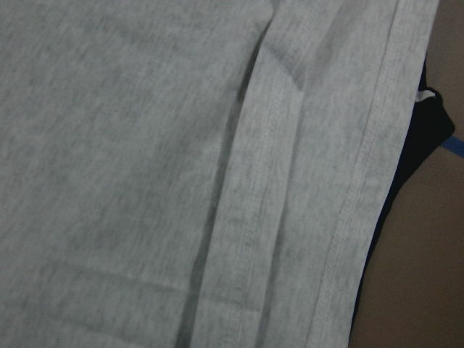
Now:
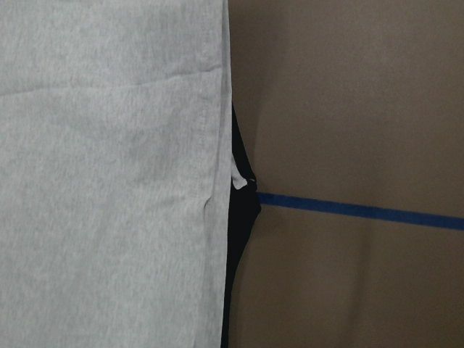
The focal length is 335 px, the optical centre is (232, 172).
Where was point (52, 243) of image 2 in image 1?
[79, 80]
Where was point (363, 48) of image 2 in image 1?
out of view
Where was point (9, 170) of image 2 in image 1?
out of view
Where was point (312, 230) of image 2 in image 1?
out of view
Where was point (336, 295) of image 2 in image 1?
out of view
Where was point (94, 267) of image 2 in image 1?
[157, 147]
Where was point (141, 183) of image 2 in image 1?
[274, 41]
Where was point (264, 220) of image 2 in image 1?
[437, 159]
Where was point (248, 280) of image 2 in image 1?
[402, 241]
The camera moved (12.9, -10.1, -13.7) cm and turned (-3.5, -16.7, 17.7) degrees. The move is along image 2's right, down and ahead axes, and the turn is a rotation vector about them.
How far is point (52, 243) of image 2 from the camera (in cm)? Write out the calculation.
In image 1: (79, 80)
Lens distortion: small
With the camera's turn undone = (79, 80) rotated by (3.5, 16.7, -17.7) degrees = (162, 100)
Shift in y = 100 - 243 = -143 px
Pixels from centre = 100 - 172 = -72 px
Depth = (focal length * move down - pixels from centre * move ahead) / shift = (335 * (-10.1) - (-72) * (-13.7)) / (-143) = (-3383.5 - 986.4) / (-143) = -4369.9 / (-143) = 30.6 cm
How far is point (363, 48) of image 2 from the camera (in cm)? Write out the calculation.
In image 1: out of view, so can't triangulate
Depth by eye ≈ 28.9 cm
